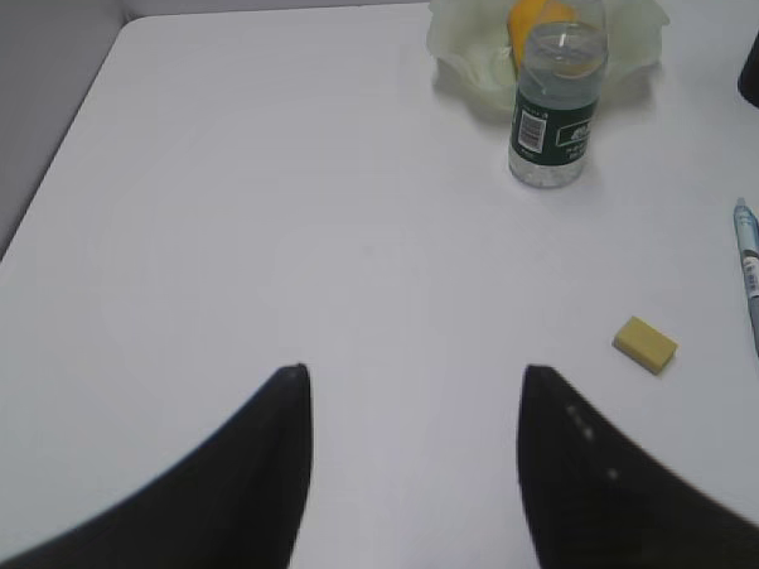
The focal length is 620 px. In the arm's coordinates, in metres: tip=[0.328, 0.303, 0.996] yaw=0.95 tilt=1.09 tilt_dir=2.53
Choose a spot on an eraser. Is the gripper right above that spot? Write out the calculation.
Eraser: pixel (639, 341)
Spot straight below the gripper: below the picture
Offset right in the picture ≈ 0.140 m
Offset up in the picture ≈ 0.157 m
Picture right, in the arm's axes = (cos(yaw), sin(yaw)) = (cos(0.95), sin(0.95)) = (0.582, 0.813)
Picture up, in the arm's axes = (-sin(yaw), cos(yaw)) = (-0.813, 0.582)
Move = offset right × picture right + offset up × picture up = 0.140 × (0.582, 0.813) + 0.157 × (-0.813, 0.582) = (-0.046, 0.205) m
New position = tip + move = (0.328, 0.303) + (-0.046, 0.205) = (0.282, 0.508) m
Distance to move = √((-0.046)² + 0.205²) = 0.210 m
Lined up (within 0.02 m)? 0.210 ≥ 0.02, so no
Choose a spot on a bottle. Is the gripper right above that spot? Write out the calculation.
Bottle: pixel (564, 64)
Spot straight below the gripper: below the picture
Offset right in the picture ≈ 0.101 m
Offset up in the picture ≈ 0.309 m
Picture right, in the arm's axes = (cos(yaw), sin(yaw)) = (cos(0.95), sin(0.95)) = (0.582, 0.813)
Picture up, in the arm's axes = (-sin(yaw), cos(yaw)) = (-0.813, 0.582)
Move = offset right × picture right + offset up × picture up = 0.101 × (0.582, 0.813) + 0.309 × (-0.813, 0.582) = (-0.192, 0.262) m
New position = tip + move = (0.328, 0.303) + (-0.192, 0.262) = (0.136, 0.565) m
Distance to move = √((-0.192)² + 0.262²) = 0.325 m
Lined up (within 0.02 m)? 0.325 ≥ 0.02, so no
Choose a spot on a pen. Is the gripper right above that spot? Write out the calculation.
Pen: pixel (748, 231)
Spot straight below the gripper: below the picture
Offset right in the picture ≈ 0.236 m
Offset up in the picture ≈ 0.245 m
Picture right, in the arm's axes = (cos(yaw), sin(yaw)) = (cos(0.95), sin(0.95)) = (0.582, 0.813)
Picture up, in the arm's axes = (-sin(yaw), cos(yaw)) = (-0.813, 0.582)
Move = offset right × picture right + offset up × picture up = 0.236 × (0.582, 0.813) + 0.245 × (-0.813, 0.582) = (-0.062, 0.334) m
New position = tip + move = (0.328, 0.303) + (-0.062, 0.334) = (0.266, 0.637) m
Distance to move = √((-0.062)² + 0.334²) = 0.340 m
Lined up (within 0.02 m)? 0.340 ≥ 0.02, so no
